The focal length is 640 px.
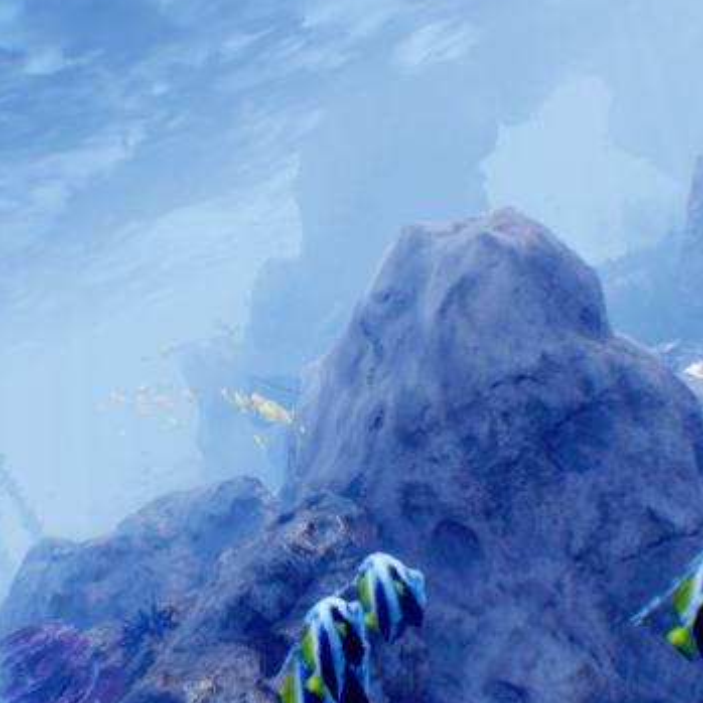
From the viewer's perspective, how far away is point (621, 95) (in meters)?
38.0

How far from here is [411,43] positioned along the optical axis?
26.0m

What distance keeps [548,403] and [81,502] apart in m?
49.4

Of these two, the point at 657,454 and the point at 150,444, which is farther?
the point at 150,444

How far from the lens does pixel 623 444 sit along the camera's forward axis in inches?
230

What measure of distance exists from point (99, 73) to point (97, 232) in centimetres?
1375

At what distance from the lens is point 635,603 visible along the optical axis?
5496 millimetres

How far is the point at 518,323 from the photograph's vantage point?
20.6 feet

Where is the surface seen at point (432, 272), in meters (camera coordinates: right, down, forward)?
(0.79, -0.76, 6.87)

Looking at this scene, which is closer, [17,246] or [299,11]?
[299,11]

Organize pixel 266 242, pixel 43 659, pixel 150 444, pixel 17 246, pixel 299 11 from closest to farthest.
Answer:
pixel 43 659, pixel 299 11, pixel 17 246, pixel 266 242, pixel 150 444

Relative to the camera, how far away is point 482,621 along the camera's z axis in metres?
5.60

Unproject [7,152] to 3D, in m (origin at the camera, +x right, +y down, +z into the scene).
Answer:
(-9.26, -5.26, 17.01)

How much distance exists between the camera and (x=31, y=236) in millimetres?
24383

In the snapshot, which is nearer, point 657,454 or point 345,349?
point 657,454

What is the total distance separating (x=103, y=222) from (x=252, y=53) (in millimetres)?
11653

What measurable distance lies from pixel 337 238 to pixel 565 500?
992 inches

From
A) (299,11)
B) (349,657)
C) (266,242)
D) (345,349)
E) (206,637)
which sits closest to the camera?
(349,657)

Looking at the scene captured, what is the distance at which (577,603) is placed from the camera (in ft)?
18.0

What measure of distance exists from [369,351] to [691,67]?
3380 cm

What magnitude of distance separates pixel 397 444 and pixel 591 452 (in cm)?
174

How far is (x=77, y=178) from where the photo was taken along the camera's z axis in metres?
21.3

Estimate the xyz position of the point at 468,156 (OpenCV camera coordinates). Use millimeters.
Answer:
(5048, -8564, 30829)
